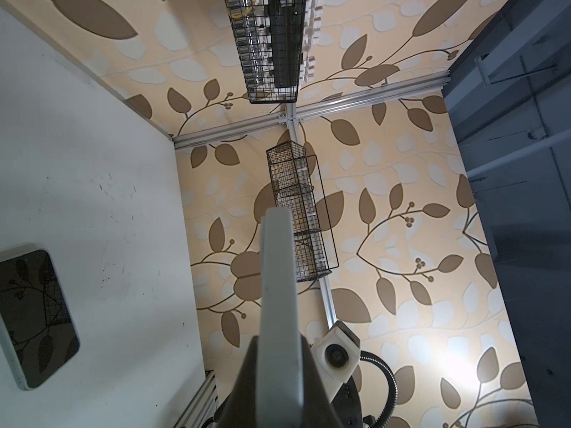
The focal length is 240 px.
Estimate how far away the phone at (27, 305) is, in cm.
28.4
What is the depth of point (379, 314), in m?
0.739
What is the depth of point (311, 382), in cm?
6.9
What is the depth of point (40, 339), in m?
0.295
